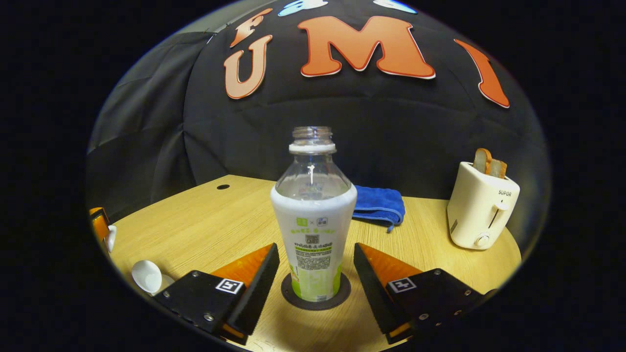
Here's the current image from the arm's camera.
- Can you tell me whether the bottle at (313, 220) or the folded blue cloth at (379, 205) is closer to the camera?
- The bottle
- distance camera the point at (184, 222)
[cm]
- 28.6 cm
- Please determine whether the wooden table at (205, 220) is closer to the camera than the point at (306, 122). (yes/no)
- Yes
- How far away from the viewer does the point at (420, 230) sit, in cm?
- 24.7 cm
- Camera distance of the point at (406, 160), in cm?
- 32.8 cm
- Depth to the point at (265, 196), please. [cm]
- 40.9 cm
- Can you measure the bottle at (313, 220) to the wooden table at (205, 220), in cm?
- 35.6 cm
